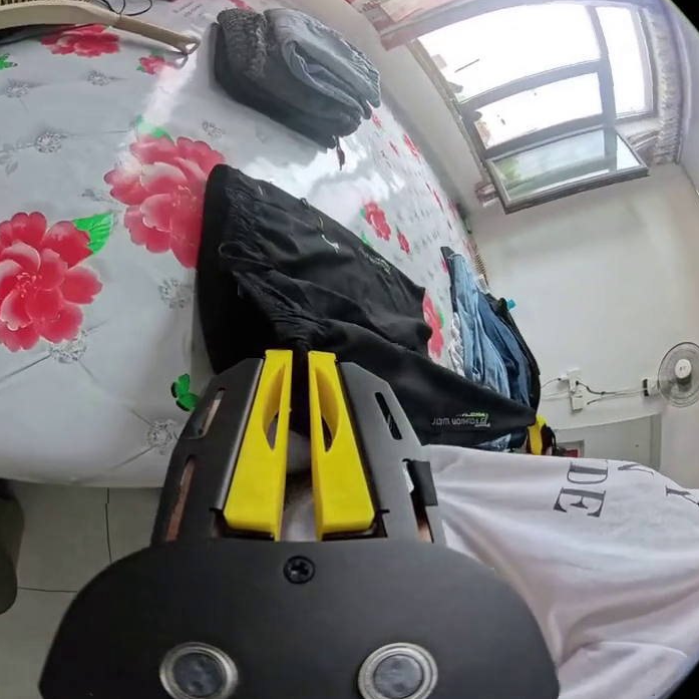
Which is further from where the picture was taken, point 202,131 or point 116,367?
point 202,131

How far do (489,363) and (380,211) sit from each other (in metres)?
0.788

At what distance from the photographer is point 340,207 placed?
57.9 centimetres

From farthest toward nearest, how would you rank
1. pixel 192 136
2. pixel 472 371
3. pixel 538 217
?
pixel 538 217
pixel 472 371
pixel 192 136

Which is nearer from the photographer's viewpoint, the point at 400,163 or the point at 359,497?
the point at 359,497

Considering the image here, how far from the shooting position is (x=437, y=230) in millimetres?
1369

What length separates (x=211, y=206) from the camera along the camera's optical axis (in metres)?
0.290

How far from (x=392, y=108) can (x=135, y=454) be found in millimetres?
2078

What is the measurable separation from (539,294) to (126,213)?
2.865m

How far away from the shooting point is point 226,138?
337mm

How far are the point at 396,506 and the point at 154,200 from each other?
0.354 m

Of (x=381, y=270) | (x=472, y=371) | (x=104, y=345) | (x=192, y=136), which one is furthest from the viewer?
(x=472, y=371)

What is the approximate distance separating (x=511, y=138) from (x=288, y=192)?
9.264ft

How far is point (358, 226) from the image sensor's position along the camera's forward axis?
0.625m

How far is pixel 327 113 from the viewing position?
49.1 centimetres

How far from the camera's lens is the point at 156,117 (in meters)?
0.240

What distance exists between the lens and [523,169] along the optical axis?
2.156 m

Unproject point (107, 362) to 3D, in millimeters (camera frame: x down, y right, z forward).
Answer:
(11, -205, 183)

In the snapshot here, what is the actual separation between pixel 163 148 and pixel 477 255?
281.5 centimetres

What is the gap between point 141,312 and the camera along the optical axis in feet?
0.718

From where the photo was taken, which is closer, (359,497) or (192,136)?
(359,497)

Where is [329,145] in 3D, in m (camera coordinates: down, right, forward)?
(-0.505, -0.033, 0.595)

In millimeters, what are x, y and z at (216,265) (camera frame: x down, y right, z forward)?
(-93, -143, 276)
